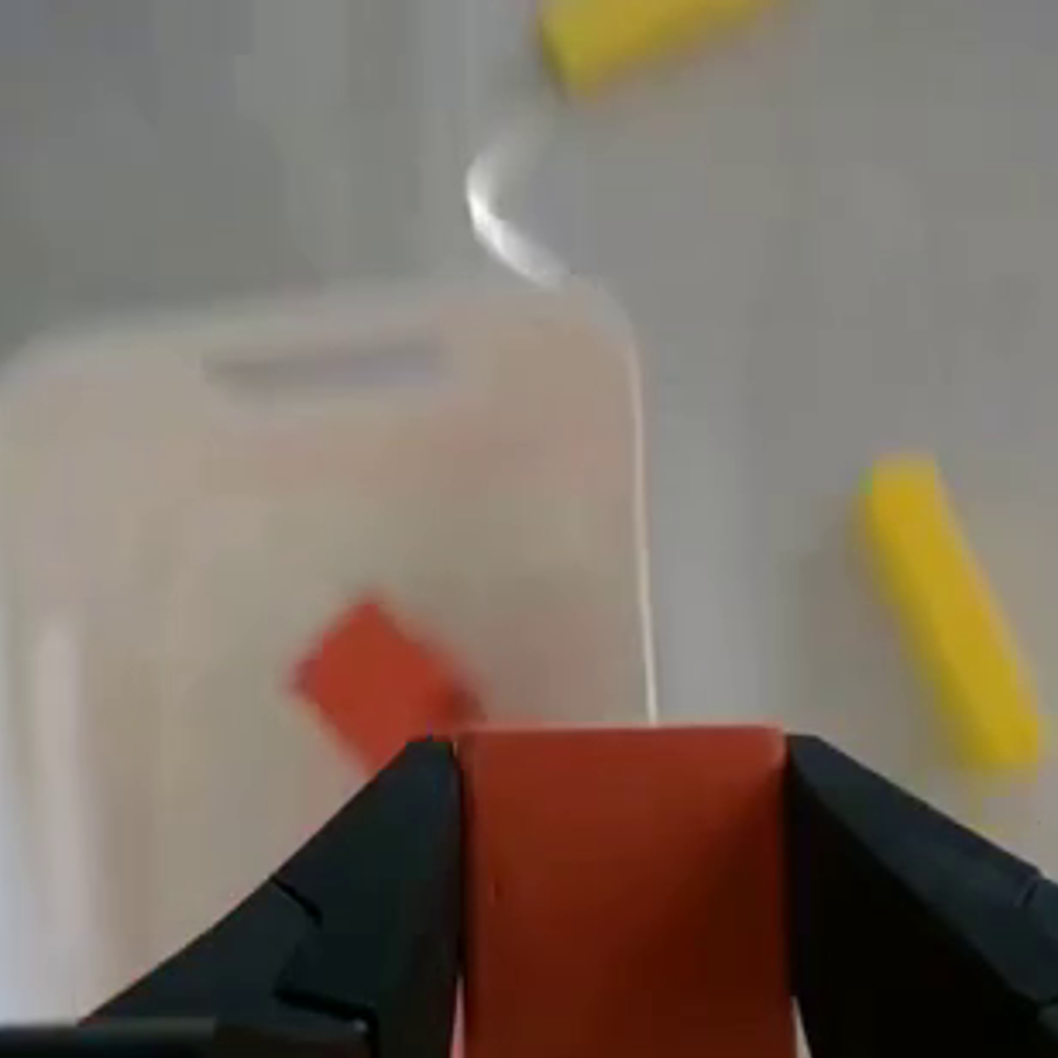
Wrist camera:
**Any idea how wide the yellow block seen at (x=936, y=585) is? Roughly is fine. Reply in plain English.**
The yellow block seen at (x=936, y=585) is roughly 2 cm across.

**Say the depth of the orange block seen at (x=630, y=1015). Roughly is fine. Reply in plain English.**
From the lens, the orange block seen at (x=630, y=1015) is about 9 cm away.

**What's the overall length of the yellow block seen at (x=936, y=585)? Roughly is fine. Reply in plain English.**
The physical length of the yellow block seen at (x=936, y=585) comes to roughly 7 cm.

